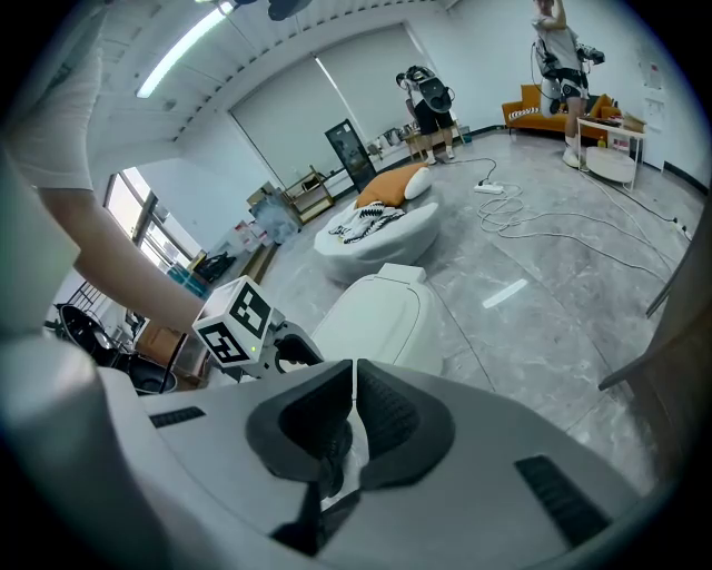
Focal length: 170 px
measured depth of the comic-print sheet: Can't see any comic-print sheet
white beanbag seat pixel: <375, 238>
